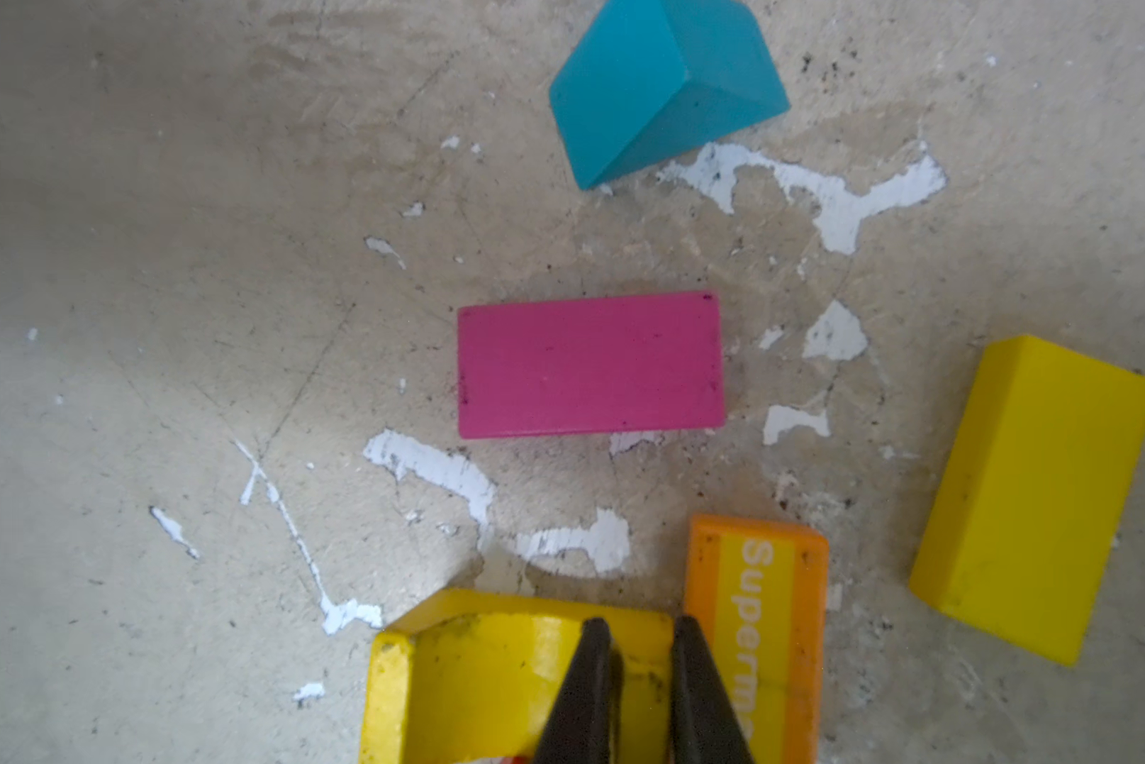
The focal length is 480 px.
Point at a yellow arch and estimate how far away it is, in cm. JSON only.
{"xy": [471, 674], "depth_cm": 10.2}
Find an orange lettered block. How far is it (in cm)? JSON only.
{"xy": [755, 616], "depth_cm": 9.9}
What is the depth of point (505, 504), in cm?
12.1
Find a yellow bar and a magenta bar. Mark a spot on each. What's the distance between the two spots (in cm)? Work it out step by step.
Yellow bar: pixel (1030, 496), depth ≈ 9.8 cm
Magenta bar: pixel (588, 364), depth ≈ 10.7 cm
Difference in the image plane ≈ 9.5 cm
Depth difference = 10.7 - 9.8 = 0.9 cm
Straight-line distance = √(difference in the image plane² + depth difference²) = √(9.5² + 0.9²) = 9.5 cm
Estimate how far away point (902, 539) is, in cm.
11.3
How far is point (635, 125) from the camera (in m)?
0.108
